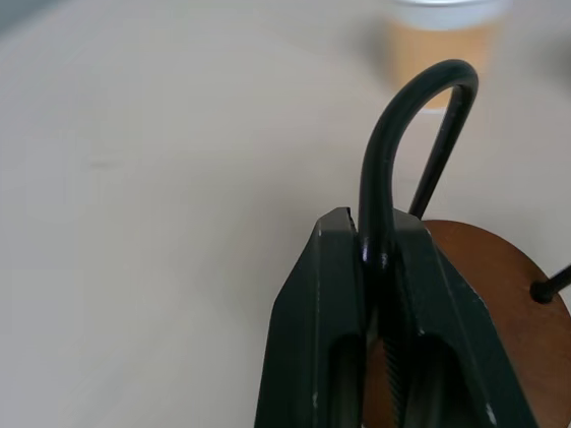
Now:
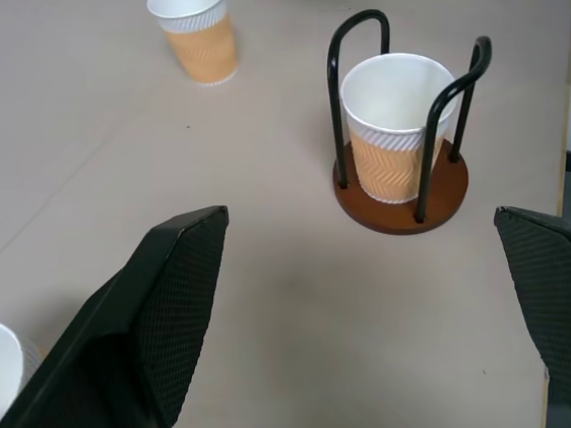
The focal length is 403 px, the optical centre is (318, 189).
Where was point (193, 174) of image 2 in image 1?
hidden
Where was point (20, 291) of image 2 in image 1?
out of view
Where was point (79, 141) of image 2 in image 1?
[223, 180]
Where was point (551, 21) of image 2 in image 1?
out of view
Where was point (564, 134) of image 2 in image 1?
out of view
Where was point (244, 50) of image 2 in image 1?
hidden
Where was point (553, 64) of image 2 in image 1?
out of view
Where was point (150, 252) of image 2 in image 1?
on the gripper
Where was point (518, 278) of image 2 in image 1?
on the gripper
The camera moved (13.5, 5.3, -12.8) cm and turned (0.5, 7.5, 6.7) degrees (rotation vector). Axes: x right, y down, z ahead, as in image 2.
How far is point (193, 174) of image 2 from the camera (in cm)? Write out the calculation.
In image 1: hidden, so can't triangulate
Estimated depth ≈ 34.6 cm
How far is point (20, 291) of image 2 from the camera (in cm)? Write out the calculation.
In image 1: out of view, so can't triangulate
Estimated depth ≈ 30.1 cm
